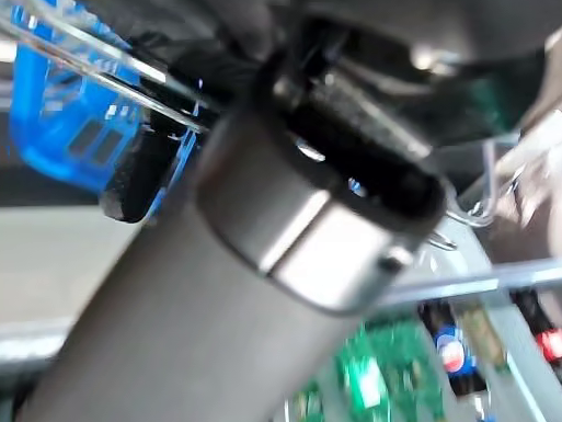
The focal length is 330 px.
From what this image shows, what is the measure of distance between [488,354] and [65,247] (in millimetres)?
1059

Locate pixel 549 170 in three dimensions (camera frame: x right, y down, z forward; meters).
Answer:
(0.866, -0.131, 1.040)

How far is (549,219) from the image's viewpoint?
1047mm

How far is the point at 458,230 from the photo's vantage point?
43.59 inches

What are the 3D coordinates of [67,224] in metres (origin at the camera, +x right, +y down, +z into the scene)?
(-0.498, 0.032, 0.790)

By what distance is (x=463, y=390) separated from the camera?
1.858 ft

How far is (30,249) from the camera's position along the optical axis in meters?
0.73

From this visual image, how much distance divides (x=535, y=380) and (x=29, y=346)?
3.693ft

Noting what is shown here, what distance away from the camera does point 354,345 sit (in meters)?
0.56

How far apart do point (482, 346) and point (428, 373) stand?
227 mm

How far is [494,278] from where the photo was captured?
2.160ft

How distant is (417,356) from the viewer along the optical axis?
2.439 feet

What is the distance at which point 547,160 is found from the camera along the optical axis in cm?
104.4

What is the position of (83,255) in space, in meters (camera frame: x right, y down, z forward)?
(-0.443, 0.102, 0.760)

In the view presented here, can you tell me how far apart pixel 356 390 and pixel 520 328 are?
28.66 inches

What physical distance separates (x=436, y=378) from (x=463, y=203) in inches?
27.29

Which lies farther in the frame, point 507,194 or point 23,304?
point 507,194

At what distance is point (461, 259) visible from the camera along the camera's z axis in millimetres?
1036

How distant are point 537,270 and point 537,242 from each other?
489mm
